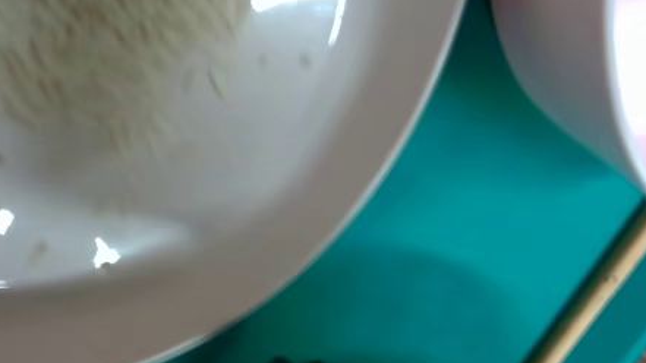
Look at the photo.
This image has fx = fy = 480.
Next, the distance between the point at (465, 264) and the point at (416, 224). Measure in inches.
0.8 in

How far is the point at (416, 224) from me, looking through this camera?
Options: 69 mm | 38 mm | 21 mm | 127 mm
127 mm

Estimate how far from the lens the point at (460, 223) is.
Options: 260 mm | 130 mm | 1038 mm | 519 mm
130 mm

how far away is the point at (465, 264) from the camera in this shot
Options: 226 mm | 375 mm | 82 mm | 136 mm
136 mm

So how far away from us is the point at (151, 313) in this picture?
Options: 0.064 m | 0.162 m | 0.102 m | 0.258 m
0.102 m

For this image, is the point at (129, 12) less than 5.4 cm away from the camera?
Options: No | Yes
No

